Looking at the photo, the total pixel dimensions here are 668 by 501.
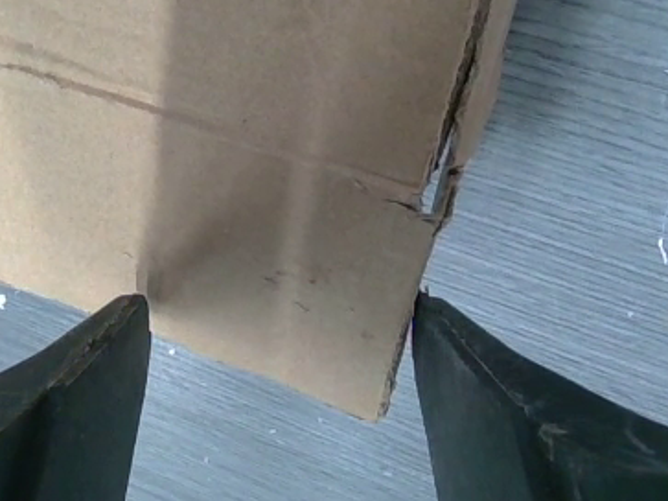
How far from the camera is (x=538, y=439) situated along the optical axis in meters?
0.077

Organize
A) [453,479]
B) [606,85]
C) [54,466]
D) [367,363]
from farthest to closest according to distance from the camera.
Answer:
[606,85] → [367,363] → [453,479] → [54,466]

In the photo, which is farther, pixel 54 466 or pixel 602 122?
pixel 602 122

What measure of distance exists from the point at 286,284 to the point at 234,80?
40mm

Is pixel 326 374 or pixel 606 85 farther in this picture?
pixel 606 85

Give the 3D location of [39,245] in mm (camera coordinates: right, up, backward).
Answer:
(-63, 1, -151)

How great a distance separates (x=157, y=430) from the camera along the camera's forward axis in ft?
1.003

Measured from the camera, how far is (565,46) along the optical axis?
166 millimetres

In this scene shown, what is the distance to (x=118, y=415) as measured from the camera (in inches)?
4.85

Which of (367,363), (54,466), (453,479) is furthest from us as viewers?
(367,363)

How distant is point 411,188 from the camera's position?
0.403ft

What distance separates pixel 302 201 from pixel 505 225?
0.281 feet

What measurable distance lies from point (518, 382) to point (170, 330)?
0.081 meters

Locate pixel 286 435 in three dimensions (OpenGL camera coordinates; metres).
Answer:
(-0.019, -0.071, -0.279)

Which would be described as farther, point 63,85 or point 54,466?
point 63,85

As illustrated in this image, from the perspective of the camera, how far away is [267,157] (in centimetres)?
12.6

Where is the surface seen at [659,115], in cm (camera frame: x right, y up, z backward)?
(7.4, 3.1, -16.9)

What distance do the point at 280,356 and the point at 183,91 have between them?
0.186 ft

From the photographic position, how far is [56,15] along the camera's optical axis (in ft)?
0.407

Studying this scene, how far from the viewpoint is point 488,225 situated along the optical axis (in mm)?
199

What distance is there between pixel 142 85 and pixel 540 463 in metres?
0.090

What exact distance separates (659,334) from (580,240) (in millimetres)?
36

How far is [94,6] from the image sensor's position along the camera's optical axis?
121mm
